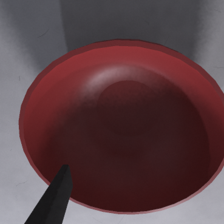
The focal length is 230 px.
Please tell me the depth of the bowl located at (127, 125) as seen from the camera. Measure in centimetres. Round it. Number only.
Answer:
21
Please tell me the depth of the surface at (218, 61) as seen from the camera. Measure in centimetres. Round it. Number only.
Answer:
17
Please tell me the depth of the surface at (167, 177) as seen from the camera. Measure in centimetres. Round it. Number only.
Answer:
20
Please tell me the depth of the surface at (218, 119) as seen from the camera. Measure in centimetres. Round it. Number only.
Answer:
15
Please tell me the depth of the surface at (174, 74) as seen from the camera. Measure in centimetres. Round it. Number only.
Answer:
17
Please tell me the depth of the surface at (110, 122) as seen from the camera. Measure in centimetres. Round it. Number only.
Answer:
21
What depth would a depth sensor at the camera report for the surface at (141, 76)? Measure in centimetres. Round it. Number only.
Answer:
18
